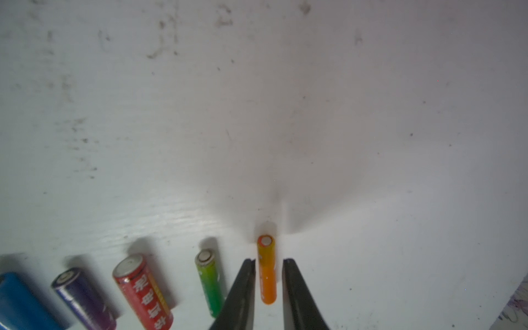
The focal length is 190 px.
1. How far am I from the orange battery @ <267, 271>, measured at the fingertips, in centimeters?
0.8 centimeters
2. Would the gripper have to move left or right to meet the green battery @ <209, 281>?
Left
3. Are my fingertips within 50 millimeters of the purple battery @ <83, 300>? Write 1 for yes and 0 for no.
0
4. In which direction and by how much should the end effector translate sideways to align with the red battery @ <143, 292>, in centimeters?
Left: 6.0 centimeters
